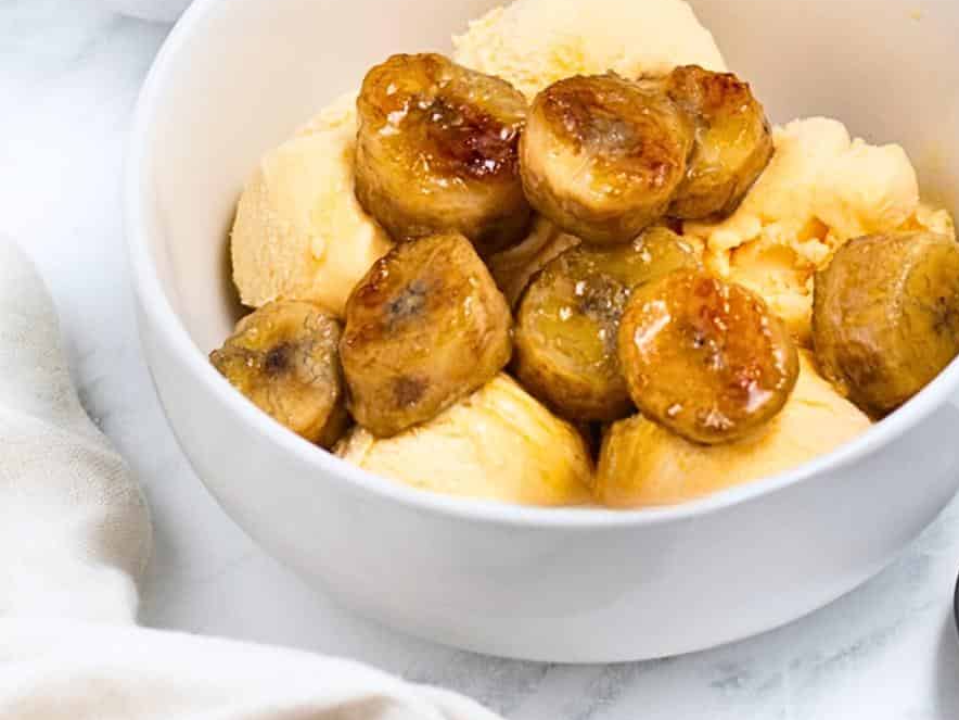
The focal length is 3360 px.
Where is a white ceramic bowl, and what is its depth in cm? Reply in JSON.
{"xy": [772, 32], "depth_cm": 60.5}
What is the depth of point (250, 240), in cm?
56.2
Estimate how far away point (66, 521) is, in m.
0.533
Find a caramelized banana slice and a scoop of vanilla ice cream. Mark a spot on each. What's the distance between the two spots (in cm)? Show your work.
Caramelized banana slice: at (442, 151), depth ≈ 54.2 cm
Scoop of vanilla ice cream: at (586, 33), depth ≈ 58.0 cm
Gap across the image ≈ 2.9 cm
Depth gap = 58.0 - 54.2 = 3.8 cm
Total distance = √(gap across the image² + depth gap²) = √(2.9² + 3.8²) = 4.8 cm
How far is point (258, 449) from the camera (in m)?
0.497
